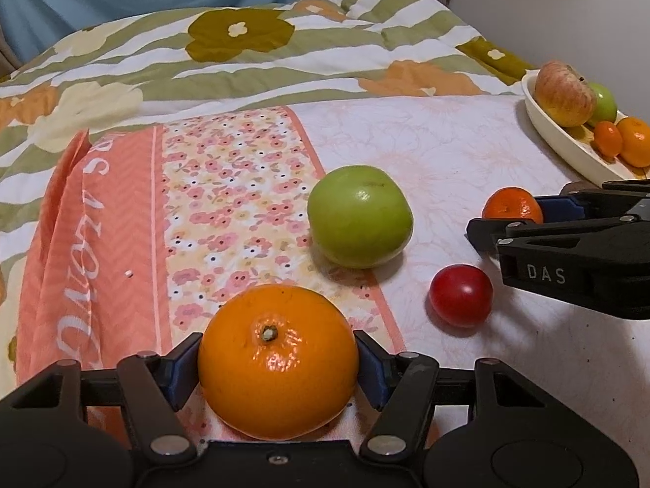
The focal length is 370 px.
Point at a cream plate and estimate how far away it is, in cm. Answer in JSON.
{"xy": [578, 153], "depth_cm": 21.8}
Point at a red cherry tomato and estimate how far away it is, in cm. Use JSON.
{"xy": [461, 291], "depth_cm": 15.7}
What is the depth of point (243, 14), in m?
0.789
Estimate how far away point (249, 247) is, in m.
0.205
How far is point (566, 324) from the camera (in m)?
0.165
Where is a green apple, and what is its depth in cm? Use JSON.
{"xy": [359, 215], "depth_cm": 16.3}
